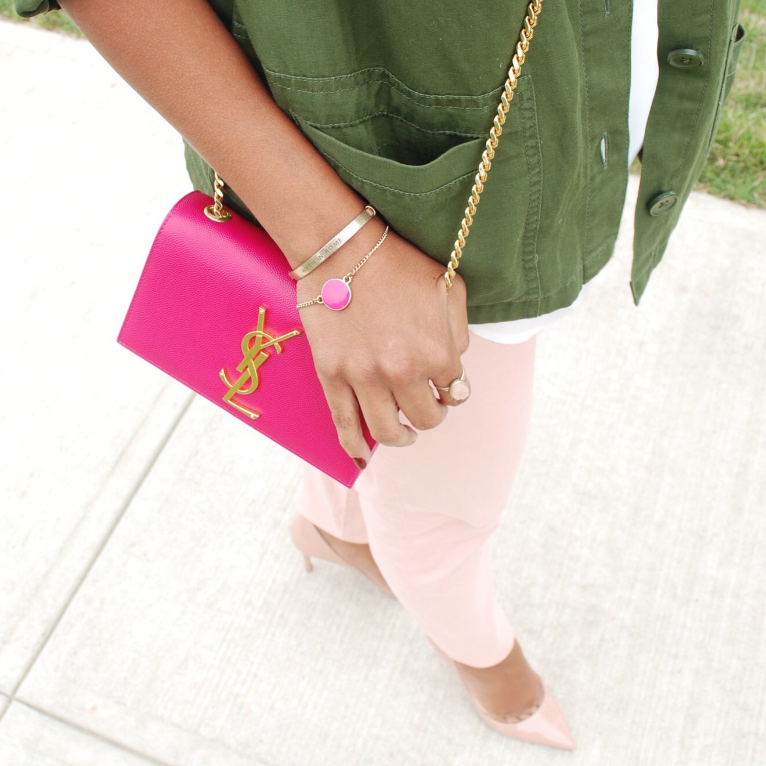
(1) Quick one: the point at (452, 461) nearer the lens than the blush pink pointed heel at pixel (531, 725)? Format: JSON
Solution: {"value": true}
(2) Which lies at a shorter distance from the camera: the pink leather handbag or the jacket pocket at pixel (443, 185)? Format: JSON
Solution: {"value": "jacket pocket"}
(3) For this image, determine the depth of the point at (178, 316). (Unit: cm) Format: JSON
Solution: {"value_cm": 87.0}
(4) Would you say the point at (125, 396) or the gold chain bracelet at pixel (341, 285) is farther from the camera? Format: JSON
Solution: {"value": "point at (125, 396)"}
